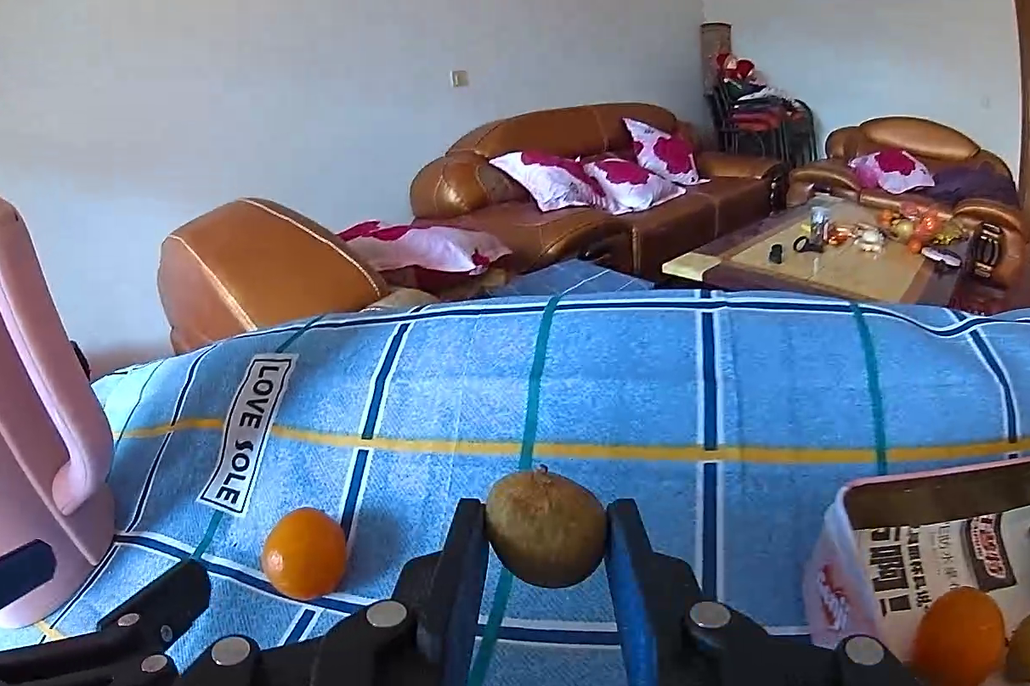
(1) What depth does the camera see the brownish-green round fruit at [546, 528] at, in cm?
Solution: 10.8cm.
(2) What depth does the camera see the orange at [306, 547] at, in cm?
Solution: 19.0cm.
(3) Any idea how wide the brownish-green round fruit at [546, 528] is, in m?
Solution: 0.029m.
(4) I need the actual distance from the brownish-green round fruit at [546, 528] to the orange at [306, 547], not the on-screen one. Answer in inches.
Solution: 5.2in.
